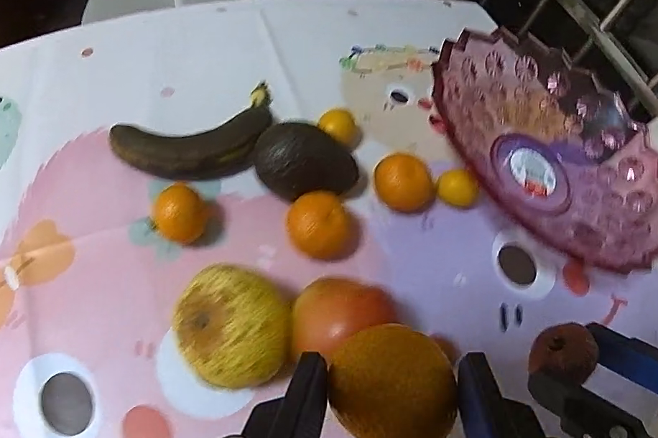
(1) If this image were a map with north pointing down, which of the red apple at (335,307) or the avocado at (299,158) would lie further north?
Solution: the red apple
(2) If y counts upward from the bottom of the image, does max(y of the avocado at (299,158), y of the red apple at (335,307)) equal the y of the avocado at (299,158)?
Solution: yes
